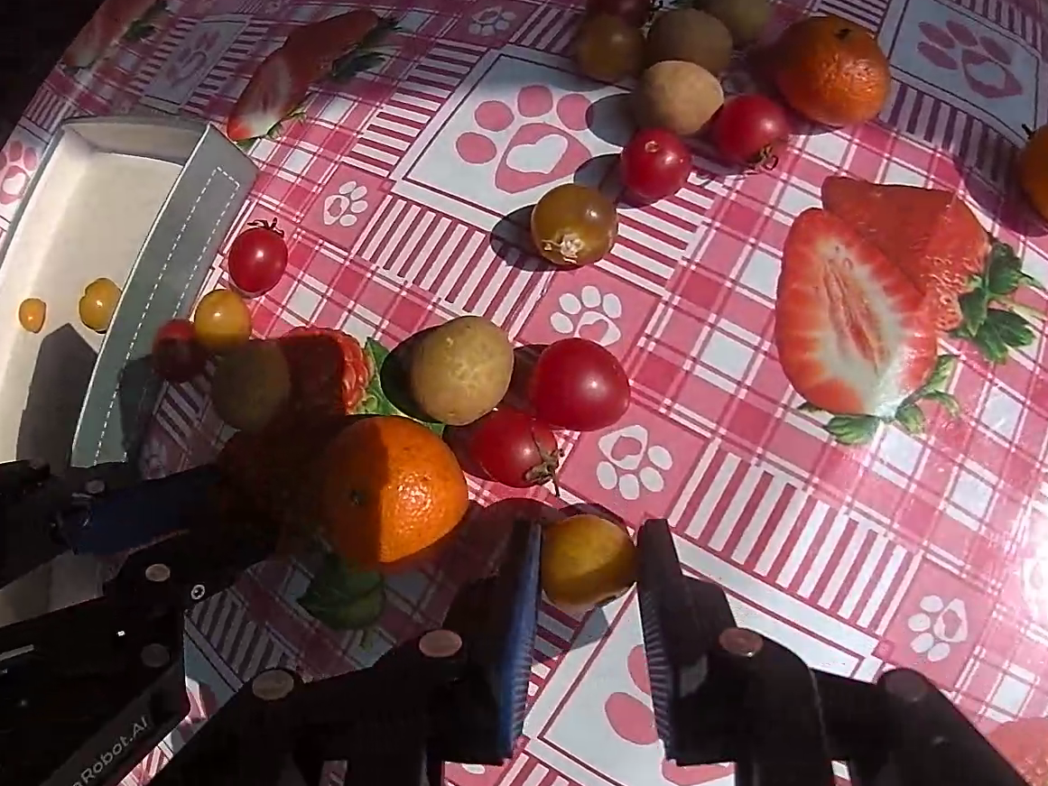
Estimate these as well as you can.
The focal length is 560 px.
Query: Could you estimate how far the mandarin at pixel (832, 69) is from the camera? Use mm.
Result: 125
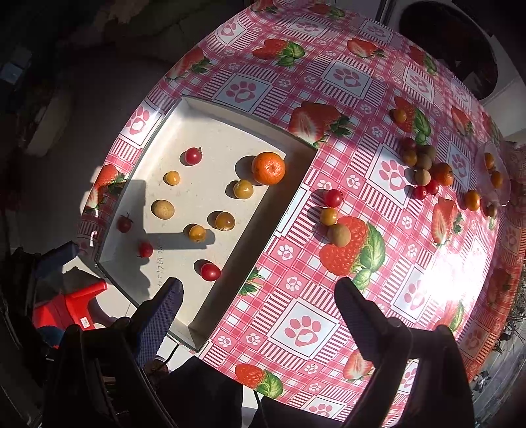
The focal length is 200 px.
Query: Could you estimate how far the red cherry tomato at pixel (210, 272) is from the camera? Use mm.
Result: 232
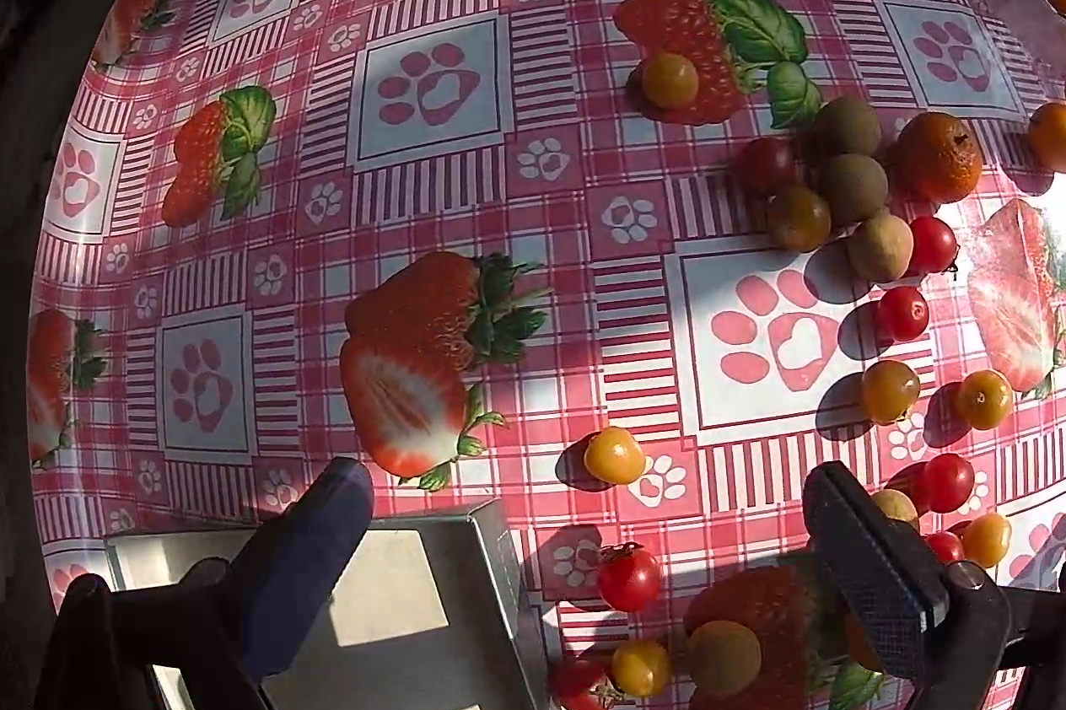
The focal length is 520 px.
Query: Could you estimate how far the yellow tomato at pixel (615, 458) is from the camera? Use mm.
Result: 161
